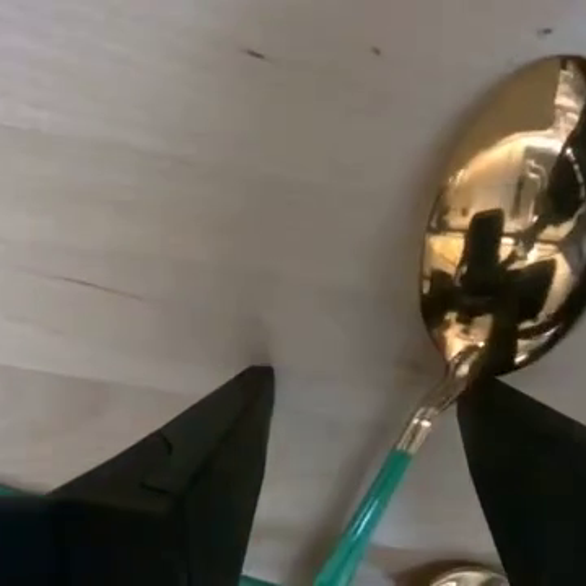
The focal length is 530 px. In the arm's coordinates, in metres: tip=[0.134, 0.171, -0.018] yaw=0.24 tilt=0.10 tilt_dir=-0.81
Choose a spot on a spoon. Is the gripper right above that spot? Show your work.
Spoon: at (526, 212)
Spot straight below the gripper: (366, 386)
Gap right in the picture ≈ 0.021 m
Gap up in the picture ≈ 0.040 m
Picture right, in the arm's axes = (cos(yaw), sin(yaw)) = (cos(0.24), sin(0.24)) = (0.971, 0.238)
Picture up, in the arm's axes = (-sin(yaw), cos(yaw)) = (-0.238, 0.971)
Move = gap right * picture right + gap up * picture up = 0.021 * (0.971, 0.238) + 0.040 * (-0.238, 0.971) = (0.011, 0.044) m
New position = tip + move = (0.134, 0.171) + (0.011, 0.044) = (0.145, 0.215) m
Length of the move = sqrt(0.011^2 + 0.044^2) = 0.045 m
Lined up (within 0.02 m)? 0.045 >= 0.02, so no
